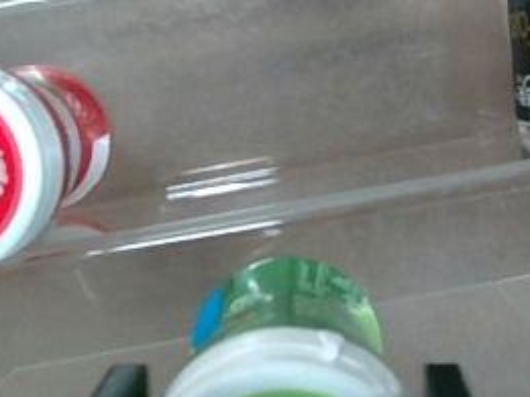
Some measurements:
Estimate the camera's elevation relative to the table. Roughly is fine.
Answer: ~36cm.
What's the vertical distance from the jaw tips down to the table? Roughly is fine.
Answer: ~21cm.
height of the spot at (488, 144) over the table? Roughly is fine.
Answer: ~0cm.
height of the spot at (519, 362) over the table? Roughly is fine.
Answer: ~14cm.
